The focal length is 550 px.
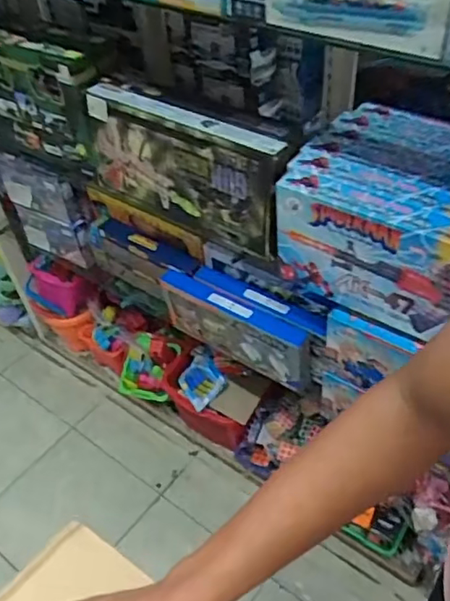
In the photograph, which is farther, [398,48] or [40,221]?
[40,221]

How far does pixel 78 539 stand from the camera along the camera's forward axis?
519mm

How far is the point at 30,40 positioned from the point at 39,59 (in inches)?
3.68

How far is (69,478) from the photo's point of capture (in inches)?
63.06

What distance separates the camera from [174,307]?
1251 mm

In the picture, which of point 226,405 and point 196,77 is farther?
point 226,405

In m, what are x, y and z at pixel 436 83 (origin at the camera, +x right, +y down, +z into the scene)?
(0.407, -0.415, 1.076)

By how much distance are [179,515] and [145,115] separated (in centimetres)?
107.5

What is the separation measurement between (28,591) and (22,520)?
1164mm

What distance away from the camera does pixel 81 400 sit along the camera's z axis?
1.923 metres

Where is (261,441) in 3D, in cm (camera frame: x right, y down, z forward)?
(9.9, 38.1, 147.5)

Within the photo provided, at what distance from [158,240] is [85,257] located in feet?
0.902

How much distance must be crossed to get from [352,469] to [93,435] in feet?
4.780

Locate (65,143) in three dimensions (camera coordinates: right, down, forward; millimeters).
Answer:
(-341, -334, 1214)

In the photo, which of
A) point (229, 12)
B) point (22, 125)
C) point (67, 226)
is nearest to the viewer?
point (229, 12)

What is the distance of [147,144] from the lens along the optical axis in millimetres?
1036

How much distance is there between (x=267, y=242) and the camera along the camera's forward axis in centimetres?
94.1

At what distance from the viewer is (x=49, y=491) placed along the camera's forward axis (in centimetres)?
157.7

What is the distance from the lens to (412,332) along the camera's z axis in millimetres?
844

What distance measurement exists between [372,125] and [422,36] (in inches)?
12.54

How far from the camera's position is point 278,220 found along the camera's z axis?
0.875 metres

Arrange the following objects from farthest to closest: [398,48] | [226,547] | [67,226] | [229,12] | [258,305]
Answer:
[67,226]
[258,305]
[229,12]
[398,48]
[226,547]

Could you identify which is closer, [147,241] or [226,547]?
[226,547]
